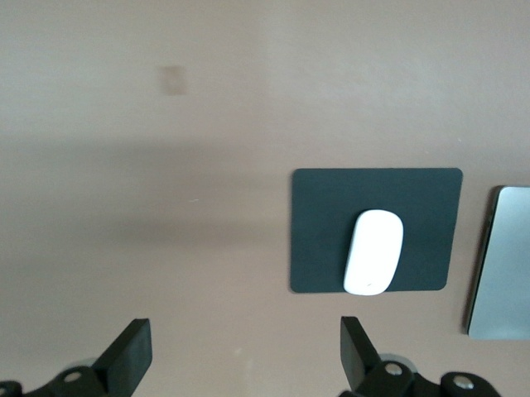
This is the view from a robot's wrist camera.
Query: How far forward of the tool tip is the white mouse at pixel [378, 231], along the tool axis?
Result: 0.214 metres
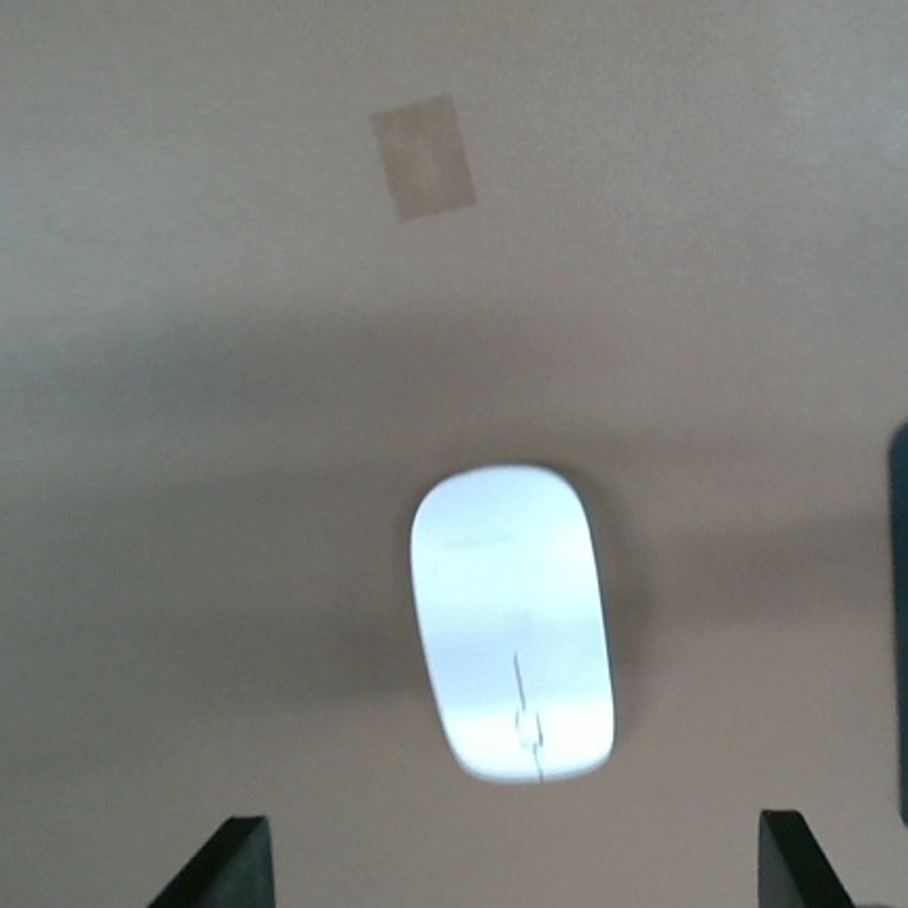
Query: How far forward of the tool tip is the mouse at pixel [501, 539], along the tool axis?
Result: 0.098 metres
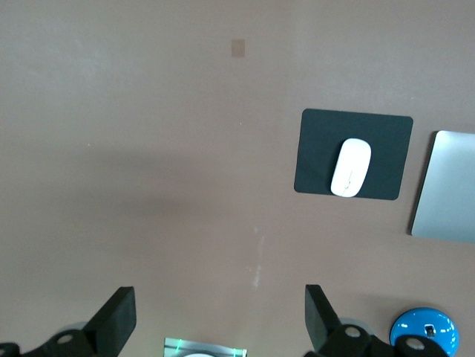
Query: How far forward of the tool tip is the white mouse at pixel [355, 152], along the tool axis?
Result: 0.375 metres
